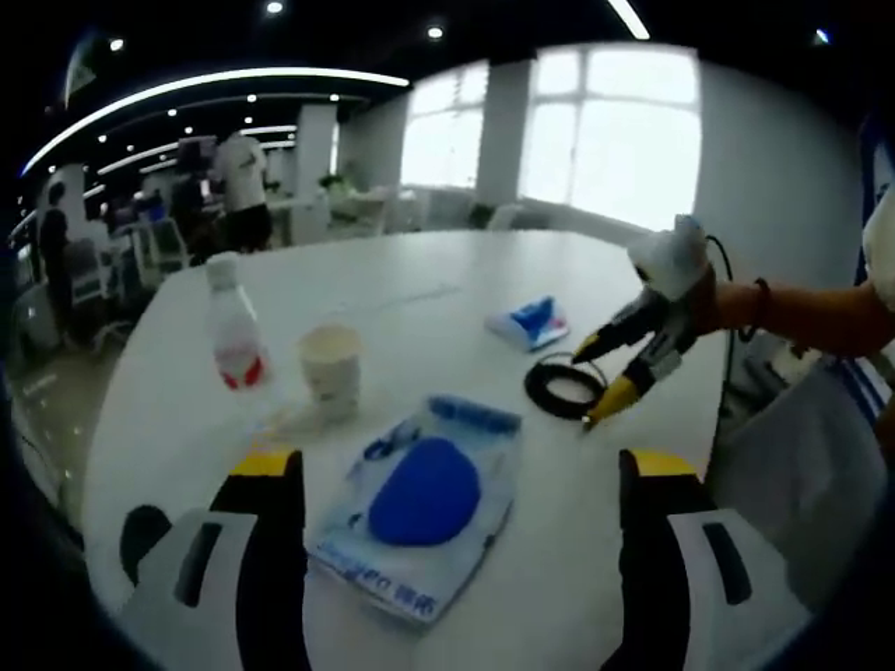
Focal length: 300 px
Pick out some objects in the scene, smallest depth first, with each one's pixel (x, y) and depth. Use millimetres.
1. blue and white packet: [414, 517]; 186 mm
2. plastic bottle: [241, 357]; 197 mm
3. paper cup: [329, 355]; 271 mm
4. black cable coil: [537, 380]; 362 mm
5. blue and white packet: [540, 323]; 497 mm
6. office chair: [505, 217]; 1515 mm

